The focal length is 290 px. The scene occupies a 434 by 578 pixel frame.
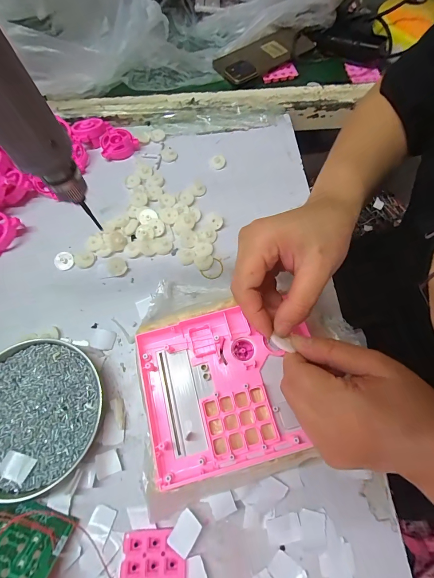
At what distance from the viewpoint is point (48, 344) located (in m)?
0.294

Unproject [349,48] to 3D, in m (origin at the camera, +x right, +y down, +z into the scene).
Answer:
(0.230, -0.417, 0.493)

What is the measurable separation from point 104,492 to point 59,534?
4.2 centimetres

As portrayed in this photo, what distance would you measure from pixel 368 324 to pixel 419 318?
0.060 m

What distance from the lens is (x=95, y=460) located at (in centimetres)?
26.7

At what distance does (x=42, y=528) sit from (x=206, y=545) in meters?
0.139

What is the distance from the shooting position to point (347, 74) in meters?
0.474

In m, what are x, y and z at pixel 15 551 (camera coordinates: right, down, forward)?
(-0.159, 0.208, 0.225)

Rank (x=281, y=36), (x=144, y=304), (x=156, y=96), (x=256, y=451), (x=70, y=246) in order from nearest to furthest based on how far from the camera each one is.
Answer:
(x=256, y=451)
(x=144, y=304)
(x=70, y=246)
(x=156, y=96)
(x=281, y=36)

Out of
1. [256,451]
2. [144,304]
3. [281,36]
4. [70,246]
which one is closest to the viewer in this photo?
[256,451]

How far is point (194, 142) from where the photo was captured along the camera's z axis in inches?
17.22

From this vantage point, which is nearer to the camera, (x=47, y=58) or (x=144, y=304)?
(x=144, y=304)

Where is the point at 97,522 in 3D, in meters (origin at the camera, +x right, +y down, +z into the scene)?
(-0.105, 0.205, 0.250)

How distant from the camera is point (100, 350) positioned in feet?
1.017

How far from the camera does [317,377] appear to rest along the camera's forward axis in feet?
0.597

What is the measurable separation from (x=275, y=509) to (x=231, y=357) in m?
0.136

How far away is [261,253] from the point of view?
200 millimetres

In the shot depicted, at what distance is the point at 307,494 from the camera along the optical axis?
0.256 meters

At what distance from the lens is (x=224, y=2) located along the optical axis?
552 millimetres

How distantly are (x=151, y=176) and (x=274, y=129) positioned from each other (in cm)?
20.5

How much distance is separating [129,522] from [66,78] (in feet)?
1.775

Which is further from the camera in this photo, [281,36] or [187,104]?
[281,36]
